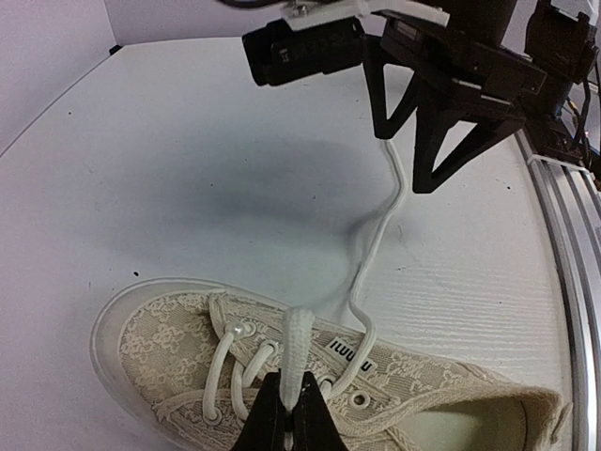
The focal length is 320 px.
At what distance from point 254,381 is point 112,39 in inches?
32.44

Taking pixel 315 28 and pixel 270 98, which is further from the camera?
pixel 270 98

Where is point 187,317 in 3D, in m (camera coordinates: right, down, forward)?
(-0.056, 0.052, 0.158)

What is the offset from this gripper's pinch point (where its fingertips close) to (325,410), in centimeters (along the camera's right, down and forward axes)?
(0.8, -0.5, -2.4)

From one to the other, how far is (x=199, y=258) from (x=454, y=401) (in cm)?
19.0

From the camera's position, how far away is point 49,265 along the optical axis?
0.228 meters

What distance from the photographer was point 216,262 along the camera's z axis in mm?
227

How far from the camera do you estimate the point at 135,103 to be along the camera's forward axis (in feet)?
1.268

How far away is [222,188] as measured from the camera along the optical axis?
0.273 meters

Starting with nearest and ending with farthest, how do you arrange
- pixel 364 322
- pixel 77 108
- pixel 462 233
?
pixel 364 322 < pixel 462 233 < pixel 77 108

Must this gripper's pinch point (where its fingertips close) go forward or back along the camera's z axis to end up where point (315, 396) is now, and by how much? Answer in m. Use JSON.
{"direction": "back", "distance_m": 0.018}

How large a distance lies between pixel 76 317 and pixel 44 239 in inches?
4.15

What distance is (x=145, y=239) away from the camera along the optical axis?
24.2 centimetres

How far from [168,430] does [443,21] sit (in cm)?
22.8

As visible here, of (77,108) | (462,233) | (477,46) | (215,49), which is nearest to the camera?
(477,46)

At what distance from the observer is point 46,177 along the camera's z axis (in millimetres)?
304

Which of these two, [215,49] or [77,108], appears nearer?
[77,108]

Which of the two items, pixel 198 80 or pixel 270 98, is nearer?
pixel 270 98

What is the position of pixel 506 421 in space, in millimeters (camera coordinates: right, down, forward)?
(105, 99, 111)

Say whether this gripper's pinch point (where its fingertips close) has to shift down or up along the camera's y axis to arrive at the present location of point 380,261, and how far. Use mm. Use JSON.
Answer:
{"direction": "up", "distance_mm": 22}

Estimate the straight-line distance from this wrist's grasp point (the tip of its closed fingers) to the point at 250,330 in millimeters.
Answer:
57

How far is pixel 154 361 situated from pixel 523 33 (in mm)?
654

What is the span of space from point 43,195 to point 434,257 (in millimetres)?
395

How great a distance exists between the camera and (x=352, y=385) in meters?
0.121

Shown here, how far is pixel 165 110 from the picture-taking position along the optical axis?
1.200ft

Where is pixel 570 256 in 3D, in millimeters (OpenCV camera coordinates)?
(236, 31, 199)

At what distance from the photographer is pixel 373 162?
0.287m
